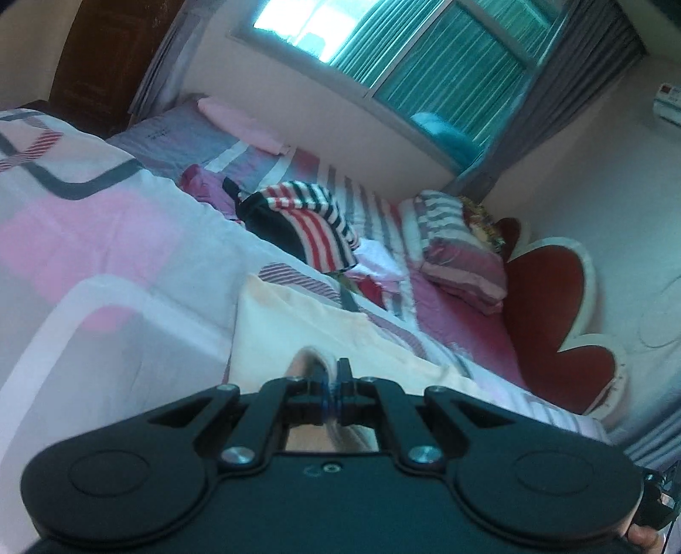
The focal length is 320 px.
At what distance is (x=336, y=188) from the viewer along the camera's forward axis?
1465 millimetres

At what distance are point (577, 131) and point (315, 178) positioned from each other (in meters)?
1.79

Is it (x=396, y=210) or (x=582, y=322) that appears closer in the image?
(x=582, y=322)

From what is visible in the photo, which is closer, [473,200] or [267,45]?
[267,45]

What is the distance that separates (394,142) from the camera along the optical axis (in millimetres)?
1625

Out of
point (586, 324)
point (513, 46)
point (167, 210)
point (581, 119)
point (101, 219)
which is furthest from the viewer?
point (581, 119)

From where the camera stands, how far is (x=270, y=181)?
113.4 cm

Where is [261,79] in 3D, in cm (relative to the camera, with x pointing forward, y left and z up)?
(136.6, 37.4, 110.3)

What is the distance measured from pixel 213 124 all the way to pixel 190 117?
0.12 metres

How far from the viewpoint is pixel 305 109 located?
4.901ft

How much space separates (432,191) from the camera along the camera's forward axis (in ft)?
5.41

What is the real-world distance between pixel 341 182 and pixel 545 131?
1334 mm

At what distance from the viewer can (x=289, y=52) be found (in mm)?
1296

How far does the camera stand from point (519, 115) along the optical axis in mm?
1398

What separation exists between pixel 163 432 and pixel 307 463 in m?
0.04

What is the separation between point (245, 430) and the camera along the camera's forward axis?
0.07 m

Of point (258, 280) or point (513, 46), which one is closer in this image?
point (258, 280)

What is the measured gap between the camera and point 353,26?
1.33 m

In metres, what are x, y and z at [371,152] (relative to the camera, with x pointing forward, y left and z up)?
(1.654, -0.214, 0.771)

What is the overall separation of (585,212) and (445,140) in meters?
0.98

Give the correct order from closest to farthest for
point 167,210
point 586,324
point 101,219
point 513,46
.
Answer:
point 101,219 < point 167,210 < point 586,324 < point 513,46

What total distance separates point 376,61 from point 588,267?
1550mm

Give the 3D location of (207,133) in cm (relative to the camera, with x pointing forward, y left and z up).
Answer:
(112.7, 51.7, 64.9)
